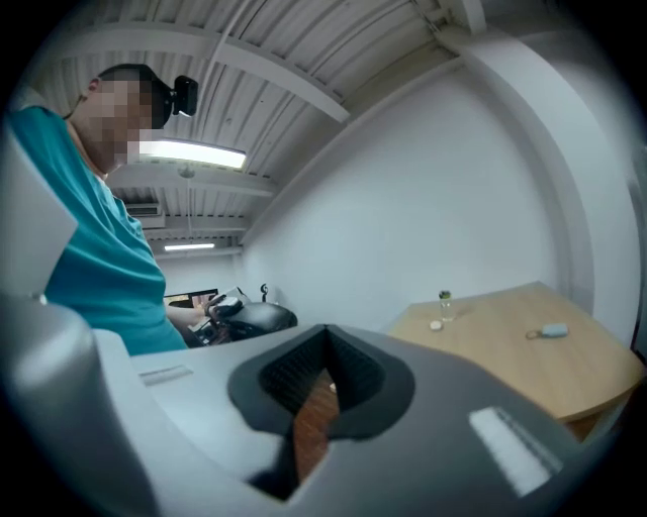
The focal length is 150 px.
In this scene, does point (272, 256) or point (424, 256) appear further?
point (272, 256)

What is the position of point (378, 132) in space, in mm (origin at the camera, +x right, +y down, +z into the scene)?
(453, -1044, 1065)

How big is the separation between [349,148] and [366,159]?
24.4 cm

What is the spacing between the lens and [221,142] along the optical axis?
1.275 meters

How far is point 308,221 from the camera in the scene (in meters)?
1.798

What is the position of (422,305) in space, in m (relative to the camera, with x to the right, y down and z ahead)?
(0.682, 0.361, 0.948)

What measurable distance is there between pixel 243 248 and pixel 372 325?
12.310 ft

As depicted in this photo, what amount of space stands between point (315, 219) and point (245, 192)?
118.9 centimetres

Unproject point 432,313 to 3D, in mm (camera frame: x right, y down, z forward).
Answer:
(637, 353, 773)

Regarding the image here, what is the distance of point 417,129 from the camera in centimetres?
85.7

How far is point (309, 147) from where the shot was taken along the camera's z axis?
152.8cm

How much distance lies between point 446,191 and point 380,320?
1.139 meters

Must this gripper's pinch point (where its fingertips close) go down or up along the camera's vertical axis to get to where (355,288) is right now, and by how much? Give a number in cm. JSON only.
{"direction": "down", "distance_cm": 26.8}

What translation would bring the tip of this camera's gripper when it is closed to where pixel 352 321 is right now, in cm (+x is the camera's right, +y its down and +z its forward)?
(28.0, 63.4, 136.9)

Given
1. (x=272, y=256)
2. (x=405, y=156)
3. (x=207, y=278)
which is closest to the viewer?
(x=405, y=156)

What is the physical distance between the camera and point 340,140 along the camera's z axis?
132.2cm

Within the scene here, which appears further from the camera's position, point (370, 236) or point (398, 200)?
point (370, 236)

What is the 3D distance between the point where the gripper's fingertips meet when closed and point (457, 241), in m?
1.110

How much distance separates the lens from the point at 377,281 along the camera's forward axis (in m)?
1.248

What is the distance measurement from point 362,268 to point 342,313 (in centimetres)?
57.5

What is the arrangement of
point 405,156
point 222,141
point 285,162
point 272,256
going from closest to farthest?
point 405,156 < point 222,141 < point 285,162 < point 272,256

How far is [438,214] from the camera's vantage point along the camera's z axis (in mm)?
870

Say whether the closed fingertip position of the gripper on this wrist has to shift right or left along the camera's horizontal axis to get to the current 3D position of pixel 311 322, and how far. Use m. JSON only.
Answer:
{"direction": "left", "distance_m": 0.178}

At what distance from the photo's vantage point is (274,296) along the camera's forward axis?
2678mm

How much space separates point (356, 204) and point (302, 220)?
2.594 ft

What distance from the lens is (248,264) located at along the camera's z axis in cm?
362.4

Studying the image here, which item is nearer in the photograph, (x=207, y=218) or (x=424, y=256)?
(x=424, y=256)
